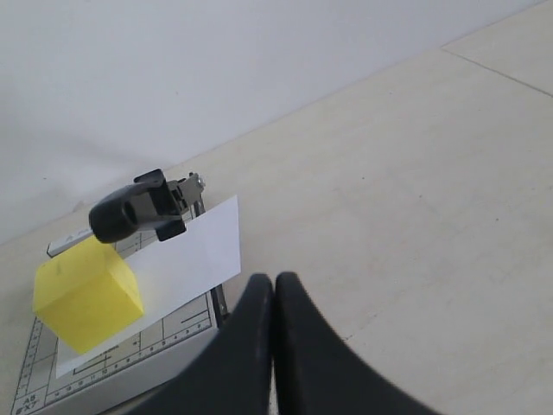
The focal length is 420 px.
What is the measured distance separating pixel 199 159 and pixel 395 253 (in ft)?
1.16

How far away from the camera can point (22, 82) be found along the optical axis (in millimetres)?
529

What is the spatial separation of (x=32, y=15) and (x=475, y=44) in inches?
22.41

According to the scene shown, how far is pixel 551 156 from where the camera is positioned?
388 mm

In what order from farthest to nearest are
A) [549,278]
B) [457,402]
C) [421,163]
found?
[421,163] > [549,278] > [457,402]

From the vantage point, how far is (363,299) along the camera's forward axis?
341mm

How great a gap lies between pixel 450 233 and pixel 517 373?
12.5 cm

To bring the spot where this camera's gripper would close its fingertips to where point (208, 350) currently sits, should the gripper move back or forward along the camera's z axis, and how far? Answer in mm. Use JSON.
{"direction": "back", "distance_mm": 42}

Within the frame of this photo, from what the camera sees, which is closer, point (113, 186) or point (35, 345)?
point (35, 345)

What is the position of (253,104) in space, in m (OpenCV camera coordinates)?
(-0.031, -0.124, 0.619)

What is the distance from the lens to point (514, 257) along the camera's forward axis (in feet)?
1.06

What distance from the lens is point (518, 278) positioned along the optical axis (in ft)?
1.01

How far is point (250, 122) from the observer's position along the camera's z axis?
0.63 m

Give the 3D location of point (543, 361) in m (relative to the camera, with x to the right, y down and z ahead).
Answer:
(0.163, 0.105, 0.261)

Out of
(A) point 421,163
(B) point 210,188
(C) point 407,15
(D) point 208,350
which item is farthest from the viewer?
(C) point 407,15

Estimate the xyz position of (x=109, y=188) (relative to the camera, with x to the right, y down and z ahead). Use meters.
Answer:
(-0.246, -0.001, 0.635)

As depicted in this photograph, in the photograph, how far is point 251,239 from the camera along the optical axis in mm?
445

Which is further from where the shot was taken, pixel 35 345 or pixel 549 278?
pixel 35 345

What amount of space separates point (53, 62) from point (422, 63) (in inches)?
19.27

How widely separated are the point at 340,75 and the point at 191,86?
216 mm

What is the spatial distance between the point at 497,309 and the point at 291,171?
27.7cm

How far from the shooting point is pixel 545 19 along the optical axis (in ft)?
1.92

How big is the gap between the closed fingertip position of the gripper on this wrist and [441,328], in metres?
0.23

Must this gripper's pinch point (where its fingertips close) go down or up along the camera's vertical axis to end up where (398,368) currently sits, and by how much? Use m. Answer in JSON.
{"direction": "down", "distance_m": 0.088}

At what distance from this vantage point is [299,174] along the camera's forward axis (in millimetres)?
507

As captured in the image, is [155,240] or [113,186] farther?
[113,186]

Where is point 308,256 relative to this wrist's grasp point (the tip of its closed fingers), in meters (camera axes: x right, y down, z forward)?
(0.032, 0.030, 0.278)
